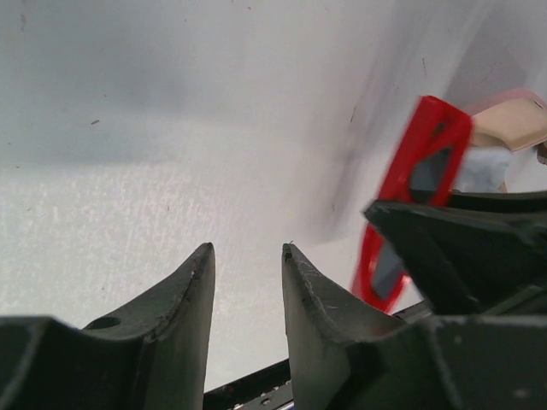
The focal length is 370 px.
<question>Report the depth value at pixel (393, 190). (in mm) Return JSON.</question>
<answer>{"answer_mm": 218}</answer>
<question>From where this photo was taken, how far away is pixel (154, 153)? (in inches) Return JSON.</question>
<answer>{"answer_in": 6.3}</answer>
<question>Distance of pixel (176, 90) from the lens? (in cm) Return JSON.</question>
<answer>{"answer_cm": 15.2}</answer>
